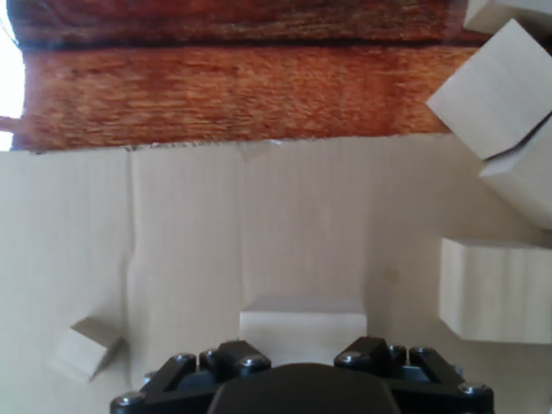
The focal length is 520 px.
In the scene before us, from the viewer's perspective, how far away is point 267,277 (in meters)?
0.393

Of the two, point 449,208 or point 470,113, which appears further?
point 449,208

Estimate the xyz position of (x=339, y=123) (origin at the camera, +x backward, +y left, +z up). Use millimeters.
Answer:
(-394, -49, 64)

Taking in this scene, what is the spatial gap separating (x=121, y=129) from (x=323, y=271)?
18.7 cm

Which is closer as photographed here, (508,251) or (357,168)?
(508,251)

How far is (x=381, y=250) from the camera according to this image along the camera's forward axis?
38.8cm

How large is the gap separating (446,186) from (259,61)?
17.1 centimetres

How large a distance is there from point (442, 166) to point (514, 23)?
0.109 m

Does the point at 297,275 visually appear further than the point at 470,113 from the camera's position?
Yes

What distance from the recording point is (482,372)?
387 millimetres

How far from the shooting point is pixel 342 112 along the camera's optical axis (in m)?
0.393

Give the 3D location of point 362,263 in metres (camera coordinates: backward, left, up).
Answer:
(-0.389, -0.066, -0.043)

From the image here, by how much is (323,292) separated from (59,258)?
199 millimetres

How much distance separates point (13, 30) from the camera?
0.403 meters

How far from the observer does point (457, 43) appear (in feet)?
1.268

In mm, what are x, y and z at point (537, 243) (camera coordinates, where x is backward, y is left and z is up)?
(-383, -198, -27)

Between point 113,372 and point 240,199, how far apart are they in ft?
0.527

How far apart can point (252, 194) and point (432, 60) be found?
171 mm

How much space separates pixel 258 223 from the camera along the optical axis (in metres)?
0.393

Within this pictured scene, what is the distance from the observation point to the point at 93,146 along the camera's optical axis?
0.404m

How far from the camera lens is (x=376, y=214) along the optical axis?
1.273 feet
